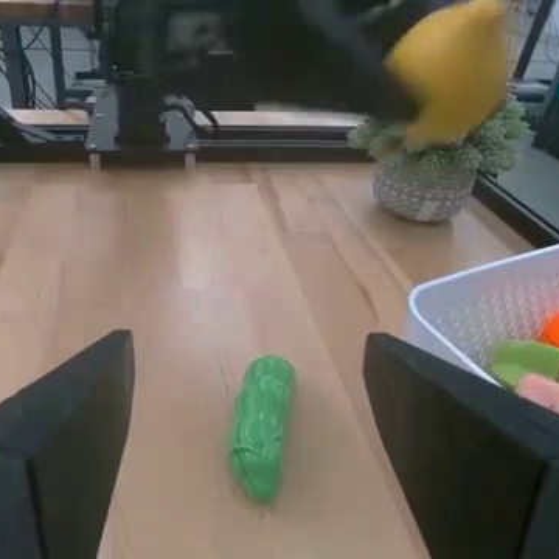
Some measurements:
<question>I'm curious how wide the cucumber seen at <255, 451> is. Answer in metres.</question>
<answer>0.027 m</answer>
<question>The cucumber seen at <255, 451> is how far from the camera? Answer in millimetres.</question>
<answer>251 mm</answer>
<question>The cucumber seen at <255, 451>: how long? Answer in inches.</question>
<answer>3.2 in</answer>
